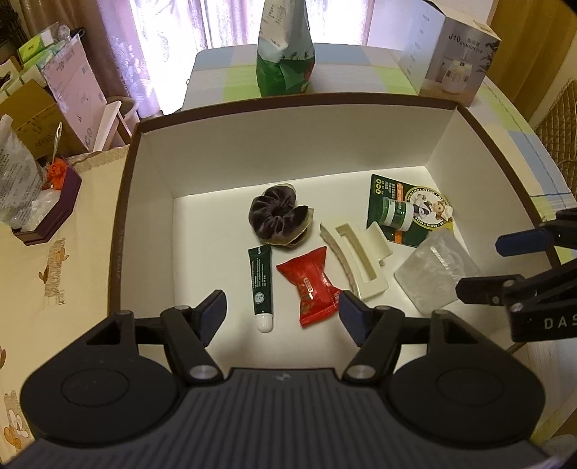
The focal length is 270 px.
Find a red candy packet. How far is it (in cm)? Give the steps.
Location: (310, 285)
Endpoints: (300, 256), (327, 319)
Size in the image = sqrt((327 - 300)^2 + (319 - 256)^2) = 69 px
True size: about 6.3 cm
Depth = focal length * true size / size in the image = 270 * 6.3 / 69 = 24.7 cm
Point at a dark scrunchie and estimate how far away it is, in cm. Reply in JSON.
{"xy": [278, 217], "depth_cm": 24.9}
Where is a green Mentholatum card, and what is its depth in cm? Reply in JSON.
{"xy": [404, 209], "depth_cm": 26.1}
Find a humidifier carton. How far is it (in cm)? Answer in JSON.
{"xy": [454, 54], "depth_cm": 32.6}
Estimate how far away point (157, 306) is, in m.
0.19
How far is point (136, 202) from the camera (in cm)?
18.6
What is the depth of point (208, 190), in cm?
29.7
